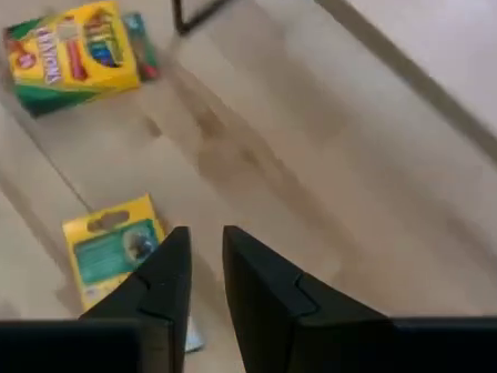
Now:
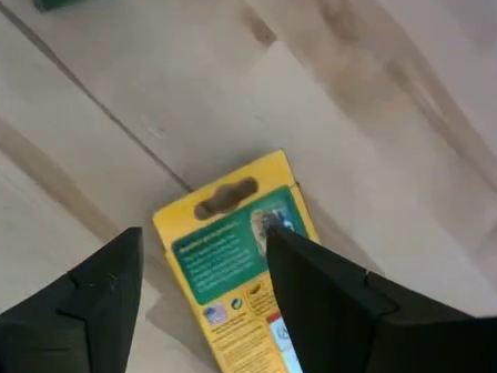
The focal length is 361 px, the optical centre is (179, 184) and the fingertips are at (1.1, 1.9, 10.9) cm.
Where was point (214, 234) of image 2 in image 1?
[100, 242]
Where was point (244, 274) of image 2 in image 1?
[114, 271]
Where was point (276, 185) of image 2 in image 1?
[142, 218]
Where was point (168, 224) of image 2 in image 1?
[71, 232]
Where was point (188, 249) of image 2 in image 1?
[82, 249]
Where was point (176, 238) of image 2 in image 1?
[76, 241]
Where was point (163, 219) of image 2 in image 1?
[69, 228]
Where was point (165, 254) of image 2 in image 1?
[68, 250]
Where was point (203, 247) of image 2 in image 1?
[92, 249]
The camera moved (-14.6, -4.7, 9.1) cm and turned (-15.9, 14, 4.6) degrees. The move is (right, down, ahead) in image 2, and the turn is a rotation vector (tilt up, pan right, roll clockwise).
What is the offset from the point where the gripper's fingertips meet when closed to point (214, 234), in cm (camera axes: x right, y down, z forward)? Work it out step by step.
Match in image 1: (100, 242)
Lens distortion: small
Corrected for the turn = (100, 242) rotated by (15.9, -14, -4.6) degrees = (2, 152)
Shift in x = 2 − 214 = -212 px
Pixels from centre = 2 − 179 = -177 px
Depth = (focal length × move right − pixels from centre × move ahead) / shift = (361 × (-14.6) − (-177) × 9.1) / (-212) = (-5270.6 − (-1610.7)) / (-212) = -3659.9 / (-212) = 17.3 cm
Right of the camera = (x − centre x) × depth / focal length = (214 − 179) × 17.3 / 361 = 1.7 cm
Down from the camera = (y − centre y) × depth / focal length = (234 − 184) × 17.3 / 361 = 2.4 cm
From the fingertips = (right, down, depth) − fingertips = (1.7, 2.4, 17.3) − (1.1, 1.9, 10.9) = (0.6, 0.5, 6.4) cm
Would closing now pinch that exact spot? no
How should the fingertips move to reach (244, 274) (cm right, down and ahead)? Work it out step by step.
Match in image 1: (114, 271)
Lens distortion: small
Corrected for the turn = (114, 271) rotated by (15.9, -14, -4.6) degrees = (24, 180)
Shift in x = 24 − 244 = -220 px
Pixels from centre = 24 − 179 = -155 px
Depth = (focal length × move right − pixels from centre × move ahead) / shift = (361 × (-14.6) − (-155) × 9.1) / (-220) = (-5270.6 − (-1410.5)) / (-220) = -3860.1 / (-220) = 17.5 cm
Right of the camera = (x − centre x) × depth / focal length = (244 − 179) × 17.5 / 361 = 3.2 cm
Down from the camera = (y − centre y) × depth / focal length = (274 − 184) × 17.5 / 361 = 4.4 cm
From the fingertips = (right, down, depth) − fingertips = (3.2, 4.4, 17.5) − (1.1, 1.9, 10.9) = (2.1, 2.5, 6.6) cm
Would closing now pinch that exact spot? no
